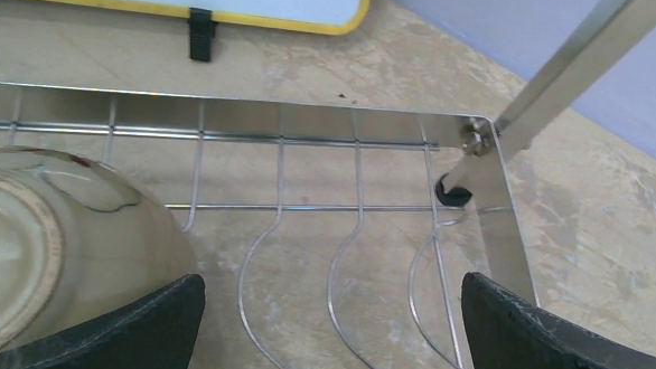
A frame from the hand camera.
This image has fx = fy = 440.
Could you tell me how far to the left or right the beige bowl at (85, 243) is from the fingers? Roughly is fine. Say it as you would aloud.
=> seven centimetres left
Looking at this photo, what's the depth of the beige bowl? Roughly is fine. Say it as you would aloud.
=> twelve centimetres
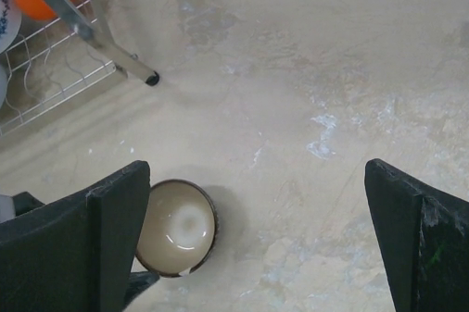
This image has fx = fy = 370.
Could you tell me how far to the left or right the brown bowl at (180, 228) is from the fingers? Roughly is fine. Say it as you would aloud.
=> ten centimetres left
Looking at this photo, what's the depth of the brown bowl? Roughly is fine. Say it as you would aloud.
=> forty-eight centimetres
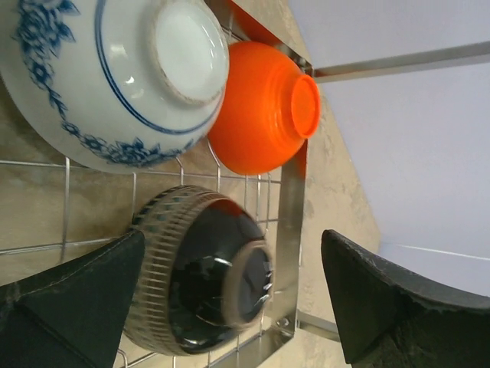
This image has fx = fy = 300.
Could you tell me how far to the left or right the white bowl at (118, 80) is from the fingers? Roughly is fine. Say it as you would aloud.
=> four centimetres left
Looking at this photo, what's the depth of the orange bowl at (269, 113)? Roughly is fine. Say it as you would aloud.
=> twenty-one centimetres
